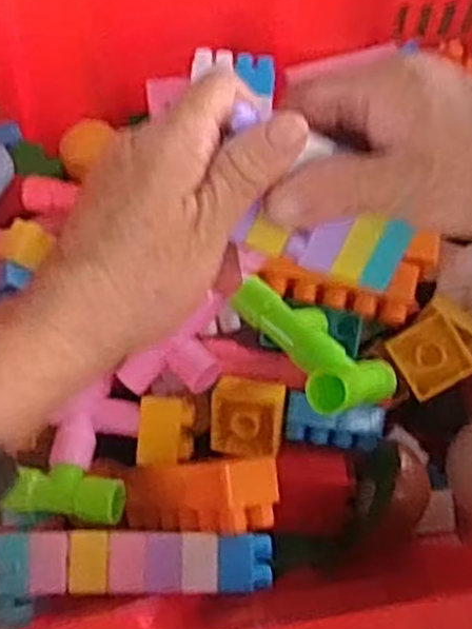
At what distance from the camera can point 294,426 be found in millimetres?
395

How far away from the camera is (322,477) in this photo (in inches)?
15.31

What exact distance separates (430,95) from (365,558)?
0.218 metres

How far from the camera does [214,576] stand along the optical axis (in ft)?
1.102

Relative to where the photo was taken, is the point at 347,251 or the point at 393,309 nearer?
the point at 347,251

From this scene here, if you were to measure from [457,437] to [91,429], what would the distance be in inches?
7.24

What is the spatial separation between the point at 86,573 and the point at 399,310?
18.7 cm

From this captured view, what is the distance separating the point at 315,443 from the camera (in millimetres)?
396

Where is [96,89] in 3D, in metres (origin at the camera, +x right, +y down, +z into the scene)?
(-0.082, -0.132, 0.471)

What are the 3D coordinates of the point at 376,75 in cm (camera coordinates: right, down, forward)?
(5.0, -8.5, 28.9)

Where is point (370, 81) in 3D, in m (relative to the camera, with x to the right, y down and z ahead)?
(0.048, -0.083, 0.290)

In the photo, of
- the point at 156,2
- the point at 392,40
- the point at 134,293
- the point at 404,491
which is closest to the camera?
the point at 134,293

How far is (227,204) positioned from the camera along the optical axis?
0.276m

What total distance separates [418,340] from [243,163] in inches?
6.33

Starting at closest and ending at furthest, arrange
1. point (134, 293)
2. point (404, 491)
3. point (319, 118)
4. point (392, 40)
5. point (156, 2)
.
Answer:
point (134, 293) < point (319, 118) < point (404, 491) < point (156, 2) < point (392, 40)

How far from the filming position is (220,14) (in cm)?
44.5

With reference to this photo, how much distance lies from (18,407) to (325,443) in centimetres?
18.4

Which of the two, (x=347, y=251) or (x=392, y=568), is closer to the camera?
(x=347, y=251)

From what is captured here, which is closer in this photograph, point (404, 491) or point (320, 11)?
point (404, 491)

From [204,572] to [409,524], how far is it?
97 mm

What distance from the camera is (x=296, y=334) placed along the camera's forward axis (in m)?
0.366

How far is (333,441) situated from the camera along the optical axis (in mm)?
397

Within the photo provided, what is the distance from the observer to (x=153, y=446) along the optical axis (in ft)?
1.242
